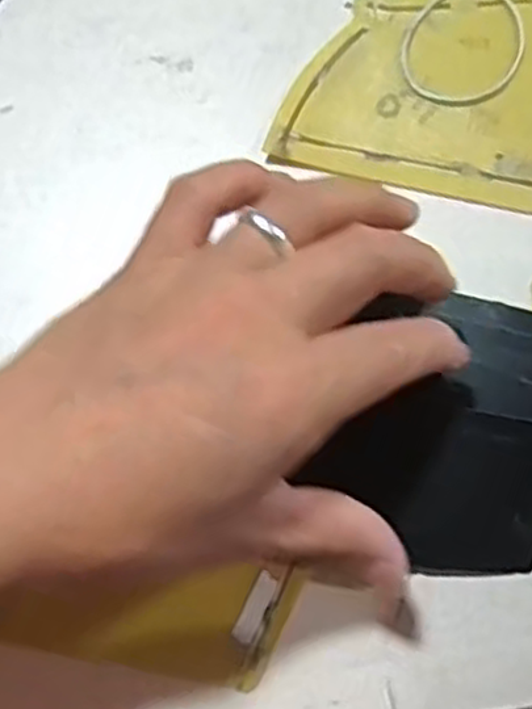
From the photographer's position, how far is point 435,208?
0.33m

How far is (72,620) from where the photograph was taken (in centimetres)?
30.1

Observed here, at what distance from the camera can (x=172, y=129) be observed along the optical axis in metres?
0.35

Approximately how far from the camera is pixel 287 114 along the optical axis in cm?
34.6

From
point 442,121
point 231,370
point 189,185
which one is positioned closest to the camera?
point 231,370

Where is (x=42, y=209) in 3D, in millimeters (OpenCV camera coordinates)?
(-83, -54, 347)

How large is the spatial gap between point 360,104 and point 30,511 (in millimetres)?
210

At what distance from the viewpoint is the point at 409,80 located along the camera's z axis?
347 mm

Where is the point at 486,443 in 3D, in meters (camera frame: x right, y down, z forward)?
(0.074, 0.030, 0.292)

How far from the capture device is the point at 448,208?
13.07 inches

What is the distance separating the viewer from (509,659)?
0.939 feet

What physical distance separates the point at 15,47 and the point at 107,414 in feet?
0.69

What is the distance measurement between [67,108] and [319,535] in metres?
0.20

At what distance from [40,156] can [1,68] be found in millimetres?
41

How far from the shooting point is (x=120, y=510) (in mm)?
217

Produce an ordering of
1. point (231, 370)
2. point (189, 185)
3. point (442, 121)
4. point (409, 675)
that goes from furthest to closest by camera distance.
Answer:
point (442, 121)
point (409, 675)
point (189, 185)
point (231, 370)

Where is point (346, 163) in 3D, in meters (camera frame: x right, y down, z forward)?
(0.031, -0.072, 0.342)

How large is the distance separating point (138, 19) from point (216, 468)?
219 mm

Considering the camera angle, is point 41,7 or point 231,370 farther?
point 41,7

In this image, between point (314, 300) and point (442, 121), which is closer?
point (314, 300)

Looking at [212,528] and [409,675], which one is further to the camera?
[409,675]

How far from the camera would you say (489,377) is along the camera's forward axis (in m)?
0.30

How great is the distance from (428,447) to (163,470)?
10.6cm
